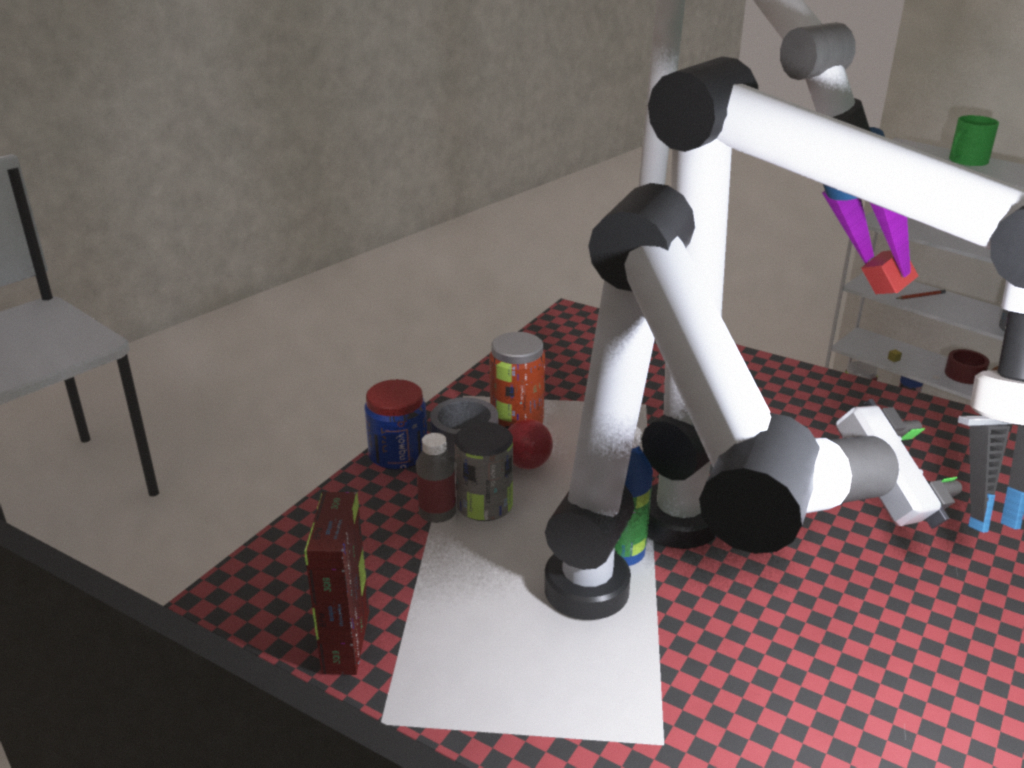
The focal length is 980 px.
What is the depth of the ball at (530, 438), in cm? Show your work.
True span ~ 6.6 cm
Edge pixels: (528, 419), (535, 467)
Apparent span = sqrt((535 - 528)**2 + (467 - 419)**2) = 49 px
Distance from the camera = focal length * true span / apparent span = 980 * 6.6 / 49 = 132.0 cm
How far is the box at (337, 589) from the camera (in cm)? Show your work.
True span ~ 19.4 cm
Edge pixels: (327, 492), (346, 674)
Apparent span = sqrt((346 - 327)**2 + (674 - 492)**2) = 183 px
Distance from the camera = focal length * true span / apparent span = 980 * 19.4 / 183 = 103.9 cm
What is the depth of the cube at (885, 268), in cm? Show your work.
True span ~ 5.1 cm
Edge pixels: (876, 256), (901, 289)
Apparent span = sqrt((901 - 876)**2 + (289 - 256)**2) = 41 px
Distance from the camera = focal length * true span / apparent span = 980 * 5.1 / 41 = 121.9 cm
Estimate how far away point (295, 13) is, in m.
3.407
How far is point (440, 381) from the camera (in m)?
3.154
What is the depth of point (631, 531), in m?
1.159
